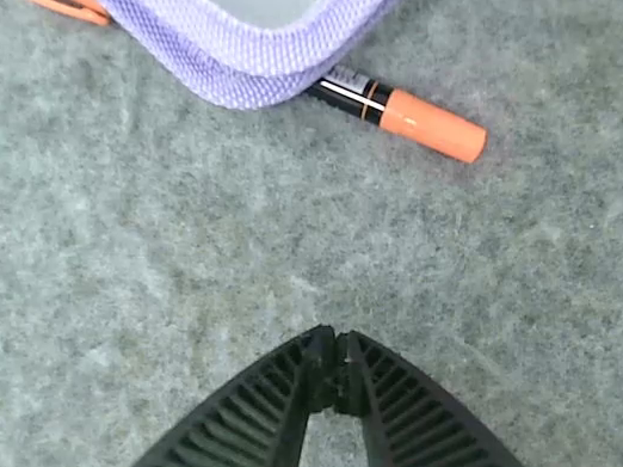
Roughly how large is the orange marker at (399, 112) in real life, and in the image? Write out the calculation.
Actual size ≈ 4.8 cm
Opposite edges: (323, 78), (481, 150)
Apparent size = √((481 − 323)² + (150 − 78)²) = 174 px
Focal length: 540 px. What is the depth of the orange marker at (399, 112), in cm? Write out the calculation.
Depth = focal length × actual size / apparent size = 540 × 4.8 / 174 = 14.9 cm
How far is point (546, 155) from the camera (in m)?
0.15
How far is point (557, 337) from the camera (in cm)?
14.6
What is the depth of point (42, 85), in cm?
15.5
